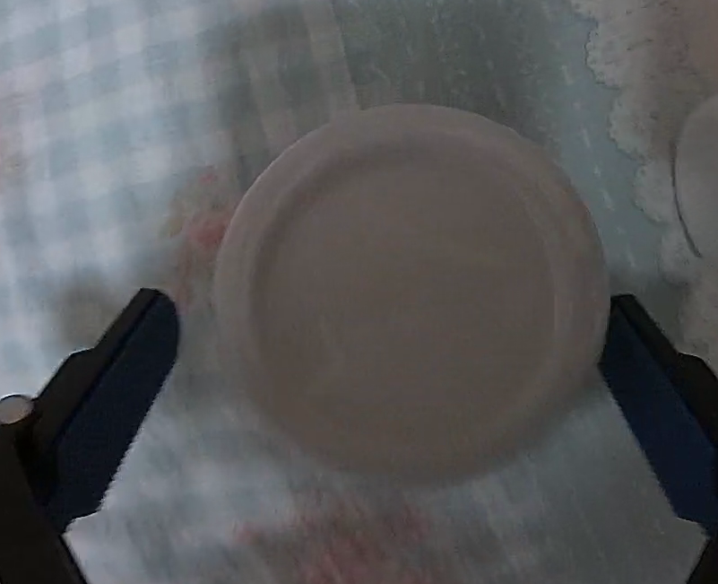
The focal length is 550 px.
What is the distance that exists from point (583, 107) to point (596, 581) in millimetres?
135

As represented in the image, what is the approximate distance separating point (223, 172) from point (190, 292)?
3.0 cm

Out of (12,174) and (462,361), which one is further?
(12,174)

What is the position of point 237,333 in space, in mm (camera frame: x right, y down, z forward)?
(-20, 7, 92)

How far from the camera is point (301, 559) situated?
13.6 centimetres

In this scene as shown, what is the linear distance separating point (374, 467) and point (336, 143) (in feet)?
0.180

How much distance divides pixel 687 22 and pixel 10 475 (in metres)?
0.187

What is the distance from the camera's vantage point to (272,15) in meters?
0.127

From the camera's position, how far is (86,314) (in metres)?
0.130

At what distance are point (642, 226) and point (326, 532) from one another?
0.114 metres

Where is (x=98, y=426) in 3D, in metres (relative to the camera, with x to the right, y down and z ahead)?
(-0.044, 0.025, 0.085)

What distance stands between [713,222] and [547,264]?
0.069 m

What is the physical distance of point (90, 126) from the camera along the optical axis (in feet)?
0.421

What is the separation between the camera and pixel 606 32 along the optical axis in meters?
0.126

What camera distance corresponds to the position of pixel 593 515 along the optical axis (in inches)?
5.22

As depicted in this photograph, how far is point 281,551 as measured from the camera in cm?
13.6

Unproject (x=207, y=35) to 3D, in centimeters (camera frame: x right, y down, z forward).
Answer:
(-4.0, -6.4, 12.7)

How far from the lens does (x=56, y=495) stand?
69 mm

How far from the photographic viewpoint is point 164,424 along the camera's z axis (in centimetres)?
13.3

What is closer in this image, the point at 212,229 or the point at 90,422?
the point at 90,422

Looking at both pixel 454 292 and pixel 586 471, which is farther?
pixel 586 471
